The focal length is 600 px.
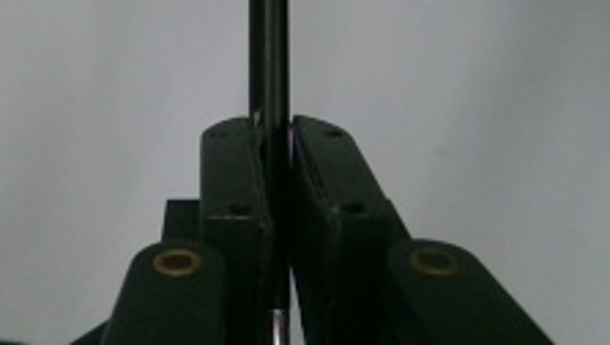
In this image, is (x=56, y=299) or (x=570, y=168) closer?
(x=56, y=299)

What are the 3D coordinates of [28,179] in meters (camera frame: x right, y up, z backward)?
(-0.080, -0.002, -0.162)

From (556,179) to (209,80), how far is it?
113mm

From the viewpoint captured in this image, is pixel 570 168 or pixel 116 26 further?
pixel 570 168

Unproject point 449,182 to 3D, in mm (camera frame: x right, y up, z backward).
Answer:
(43, -3, -192)

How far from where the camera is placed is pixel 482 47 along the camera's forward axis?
0.679 feet

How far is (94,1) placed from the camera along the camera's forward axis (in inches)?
7.09

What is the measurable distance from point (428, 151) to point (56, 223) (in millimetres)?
114

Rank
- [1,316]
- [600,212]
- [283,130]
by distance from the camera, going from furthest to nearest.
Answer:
1. [600,212]
2. [1,316]
3. [283,130]

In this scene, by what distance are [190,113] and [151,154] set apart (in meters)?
0.017

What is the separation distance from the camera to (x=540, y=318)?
18.7cm

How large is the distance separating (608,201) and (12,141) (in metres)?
0.184

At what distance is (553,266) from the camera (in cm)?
19.2

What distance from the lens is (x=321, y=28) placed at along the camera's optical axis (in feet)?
0.641

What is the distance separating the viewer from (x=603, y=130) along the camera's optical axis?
0.685 ft

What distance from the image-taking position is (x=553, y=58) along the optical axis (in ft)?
0.695

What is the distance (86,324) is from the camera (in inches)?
6.17

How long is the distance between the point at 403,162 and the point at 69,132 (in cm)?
10.2

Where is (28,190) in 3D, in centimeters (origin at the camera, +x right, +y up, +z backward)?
(-7.9, -0.5, -16.2)

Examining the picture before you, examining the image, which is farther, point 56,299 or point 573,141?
point 573,141

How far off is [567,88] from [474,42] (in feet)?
0.111

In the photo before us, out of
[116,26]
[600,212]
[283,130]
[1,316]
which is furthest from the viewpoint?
[600,212]

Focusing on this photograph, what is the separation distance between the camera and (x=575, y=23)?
21.8cm
